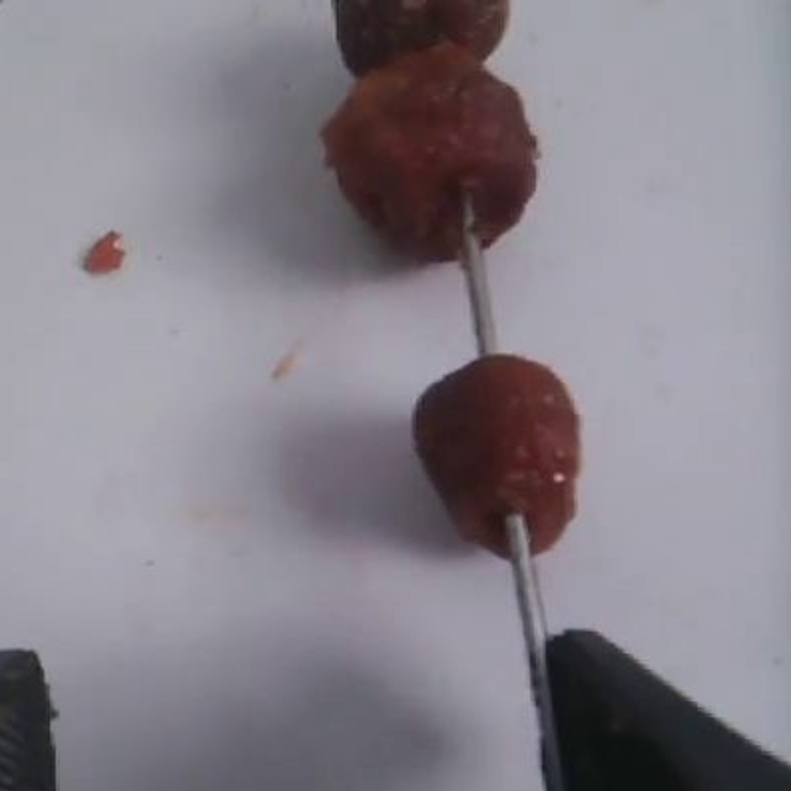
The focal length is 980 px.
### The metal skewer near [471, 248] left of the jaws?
no

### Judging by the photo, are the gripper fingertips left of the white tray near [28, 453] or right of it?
right

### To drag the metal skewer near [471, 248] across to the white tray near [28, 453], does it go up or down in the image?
down

